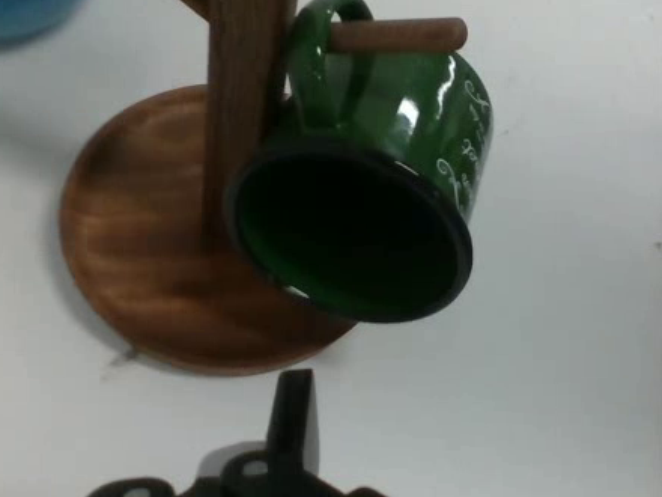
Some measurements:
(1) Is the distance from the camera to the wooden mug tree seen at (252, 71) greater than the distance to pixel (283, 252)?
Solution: No
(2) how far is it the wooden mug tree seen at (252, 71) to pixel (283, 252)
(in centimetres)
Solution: 8.2 centimetres
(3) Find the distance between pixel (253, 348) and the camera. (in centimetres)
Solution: 40.1 centimetres
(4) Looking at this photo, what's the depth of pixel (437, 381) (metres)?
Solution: 0.418 metres
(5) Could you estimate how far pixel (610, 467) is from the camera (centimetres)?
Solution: 41.0 centimetres
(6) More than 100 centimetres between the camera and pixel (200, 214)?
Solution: No
